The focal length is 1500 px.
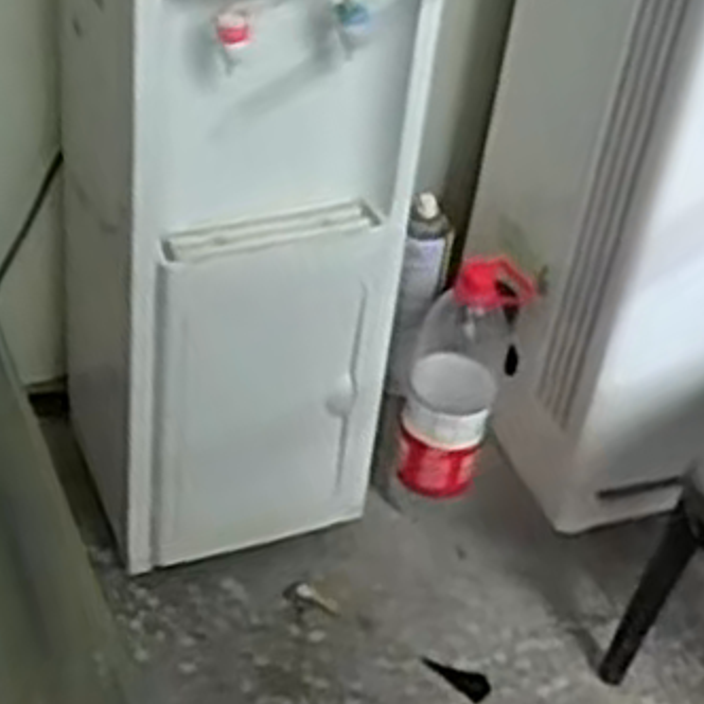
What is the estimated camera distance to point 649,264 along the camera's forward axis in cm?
133.6

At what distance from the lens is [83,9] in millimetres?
1210

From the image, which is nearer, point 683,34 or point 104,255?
point 683,34

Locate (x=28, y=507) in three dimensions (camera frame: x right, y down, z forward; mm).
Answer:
(-96, 46, 442)

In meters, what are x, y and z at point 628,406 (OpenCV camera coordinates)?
(0.266, 0.051, 1.457)

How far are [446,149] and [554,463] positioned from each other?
339 mm

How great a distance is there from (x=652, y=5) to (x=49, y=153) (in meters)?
0.541

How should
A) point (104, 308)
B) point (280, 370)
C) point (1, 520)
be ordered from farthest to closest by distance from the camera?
point (104, 308), point (280, 370), point (1, 520)

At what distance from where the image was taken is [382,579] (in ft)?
4.881

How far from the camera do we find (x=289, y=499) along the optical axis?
1464 mm

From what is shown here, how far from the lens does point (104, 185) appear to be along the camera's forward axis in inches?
54.52

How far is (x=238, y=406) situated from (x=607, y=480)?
404 mm

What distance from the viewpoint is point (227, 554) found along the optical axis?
1.479m

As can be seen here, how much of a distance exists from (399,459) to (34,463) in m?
1.069

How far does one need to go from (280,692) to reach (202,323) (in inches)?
14.28

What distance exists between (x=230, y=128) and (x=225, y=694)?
1.766 ft

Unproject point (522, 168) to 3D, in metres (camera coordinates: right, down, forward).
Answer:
(0.173, -0.187, 1.522)

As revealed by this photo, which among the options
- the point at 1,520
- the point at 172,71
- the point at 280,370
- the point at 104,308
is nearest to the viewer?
the point at 1,520

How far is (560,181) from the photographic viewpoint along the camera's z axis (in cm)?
155.8

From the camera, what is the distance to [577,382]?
1.467 metres

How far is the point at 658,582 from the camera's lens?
131.2cm

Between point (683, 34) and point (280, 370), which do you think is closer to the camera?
point (683, 34)

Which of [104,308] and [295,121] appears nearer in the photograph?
[295,121]
